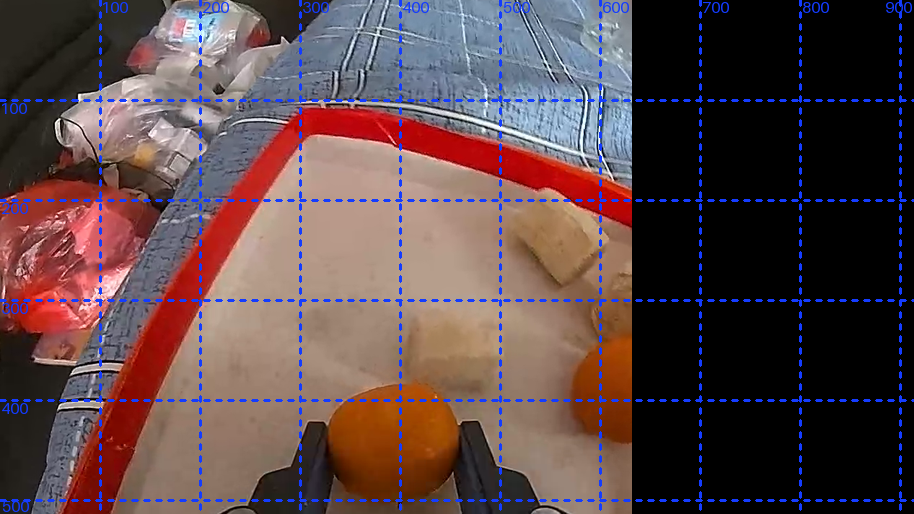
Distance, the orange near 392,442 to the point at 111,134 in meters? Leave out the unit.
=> 0.685
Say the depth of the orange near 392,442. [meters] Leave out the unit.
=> 0.096
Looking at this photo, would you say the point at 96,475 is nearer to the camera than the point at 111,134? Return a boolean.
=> True
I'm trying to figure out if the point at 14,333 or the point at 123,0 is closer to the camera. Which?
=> point at 14,333
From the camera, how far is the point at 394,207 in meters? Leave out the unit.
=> 0.183
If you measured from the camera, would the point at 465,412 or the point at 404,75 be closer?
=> point at 465,412
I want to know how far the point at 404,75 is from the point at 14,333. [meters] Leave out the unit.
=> 0.639
